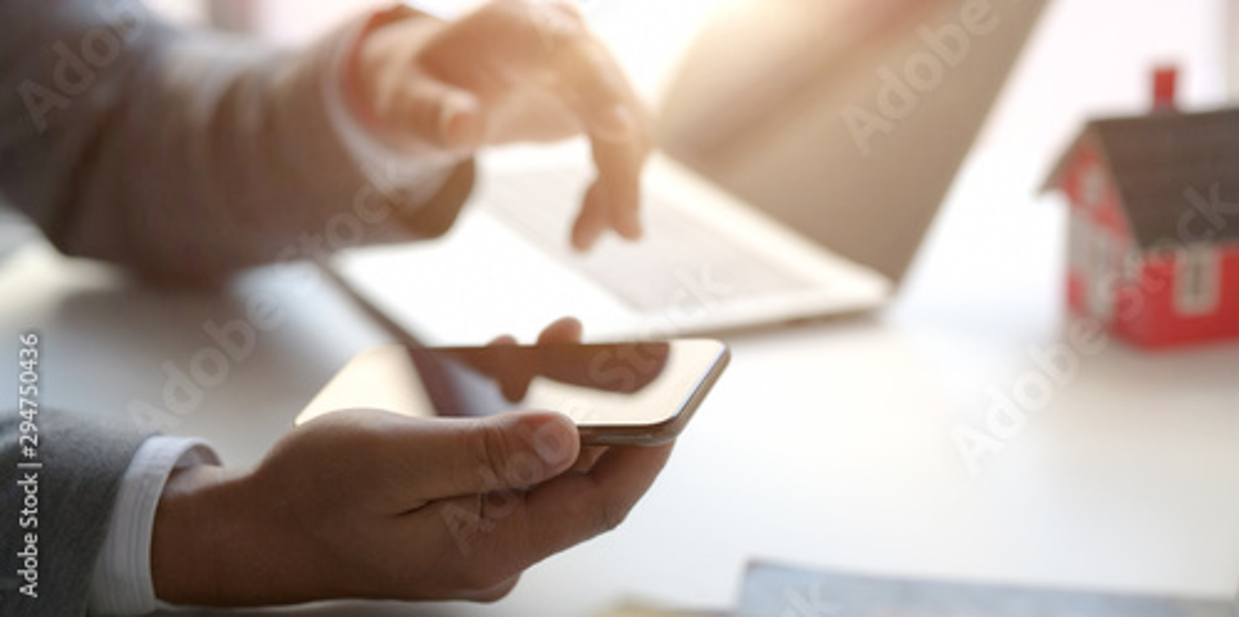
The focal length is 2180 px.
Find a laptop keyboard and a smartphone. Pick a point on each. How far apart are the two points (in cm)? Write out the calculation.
Laptop keyboard: pixel (645, 263), depth: about 107.9 cm
Smartphone: pixel (541, 385), depth: about 79.9 cm
Gap across the image: about 6.5 cm
Depth gap = 107.9 - 79.9 = 28.0 cm
Total distance = sqrt(gap across the image^2 + depth gap^2) = sqrt(6.5^2 + 28.0^2) = 28.7 cm
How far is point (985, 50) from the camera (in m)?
1.014
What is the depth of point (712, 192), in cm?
119.3
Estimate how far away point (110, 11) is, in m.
1.207
